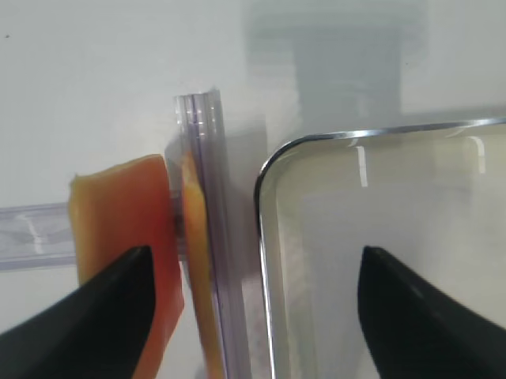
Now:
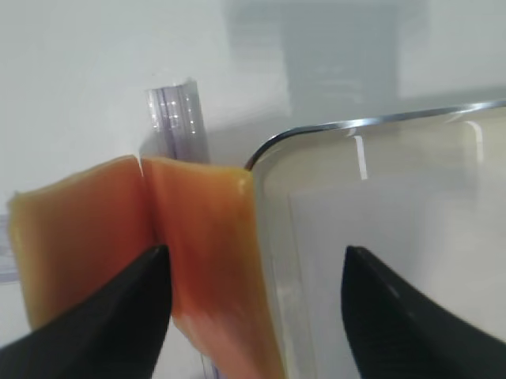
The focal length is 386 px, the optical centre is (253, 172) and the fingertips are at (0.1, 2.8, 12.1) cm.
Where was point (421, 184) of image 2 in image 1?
[423, 192]
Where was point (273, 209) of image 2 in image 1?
[284, 210]
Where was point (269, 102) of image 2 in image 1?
[283, 111]
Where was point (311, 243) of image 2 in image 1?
[319, 244]
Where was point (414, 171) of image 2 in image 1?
[416, 180]
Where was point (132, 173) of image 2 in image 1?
[160, 170]
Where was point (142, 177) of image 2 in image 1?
[168, 175]
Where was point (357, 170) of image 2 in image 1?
[359, 178]
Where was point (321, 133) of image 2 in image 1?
[330, 141]
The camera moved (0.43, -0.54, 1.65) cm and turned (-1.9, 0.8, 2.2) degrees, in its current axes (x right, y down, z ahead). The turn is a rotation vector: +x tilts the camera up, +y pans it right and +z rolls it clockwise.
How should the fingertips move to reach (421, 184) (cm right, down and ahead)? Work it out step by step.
In image 1: (423, 192)
Lens distortion: small
With the camera's turn undone = (423, 192) rotated by (1.9, -0.8, -2.2) degrees = (417, 173)
Parallax in y = 173 − 184 = -11 px
Pixels from centre = 173 − 172 = 1 px
Depth = (focal length × move down − pixels from centre × move ahead) / parallax = (386 × (-0.54) − 1 × 1.65) / (-11) = (-208.44 − 1.65) / (-11) = -210.09 / (-11) = 19.1 cm
Right of the camera = (x − centre x) × depth / focal length = (421 − 253) × 19.1 / 386 = 8.3 cm
Down from the camera = (y − centre y) × depth / focal length = (184 − 172) × 19.1 / 386 = 0.6 cm
From the fingertips = (right, down, depth) − fingertips = (8.3, 0.6, 19.1) − (0.1, 2.8, 12.1) = (8.2, -2.2, 7.0) cm
Between the fingers? no
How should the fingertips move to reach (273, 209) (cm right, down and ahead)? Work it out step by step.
In image 1: (284, 210)
Lens distortion: small
With the camera's turn undone = (284, 210) rotated by (1.9, -0.8, -2.2) degrees = (280, 196)
Parallax in y = 196 − 209 = -13 px
Pixels from centre = 196 − 172 = 24 px
Depth = (focal length × move down − pixels from centre × move ahead) / parallax = (386 × (-0.54) − 24 × 1.65) / (-13) = (-208.44 − 39.6) / (-13) = -248.04 / (-13) = 19.1 cm
Right of the camera = (x − centre x) × depth / focal length = (273 − 253) × 19.1 / 386 = 1.0 cm
Down from the camera = (y − centre y) × depth / focal length = (209 − 172) × 19.1 / 386 = 1.8 cm
From the fingertips = (right, down, depth) − fingertips = (1.0, 1.8, 19.1) − (0.1, 2.8, 12.1) = (0.9, -1.0, 7.0) cm
Between the fingers? no
